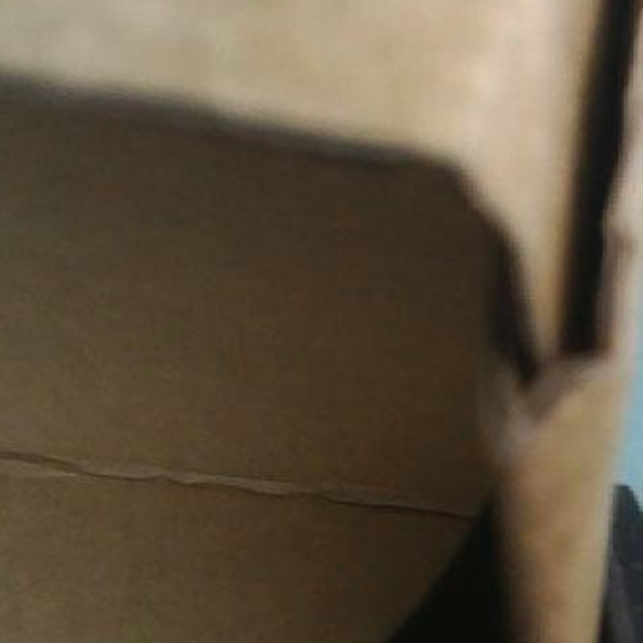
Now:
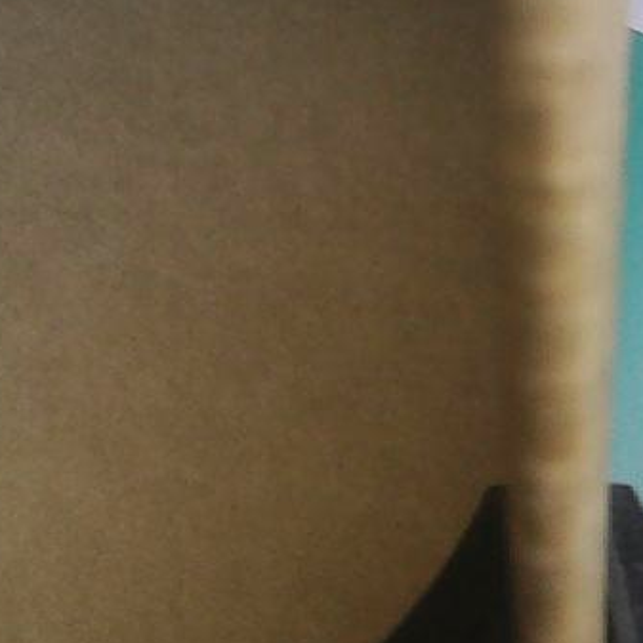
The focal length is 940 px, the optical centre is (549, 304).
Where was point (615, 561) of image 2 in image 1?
on the gripper
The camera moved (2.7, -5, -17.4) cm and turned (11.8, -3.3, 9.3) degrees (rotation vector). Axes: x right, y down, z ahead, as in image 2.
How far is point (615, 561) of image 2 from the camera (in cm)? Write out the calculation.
Match in image 1: it moves with the camera, so can't triangulate
Depth ≈ 9.6 cm
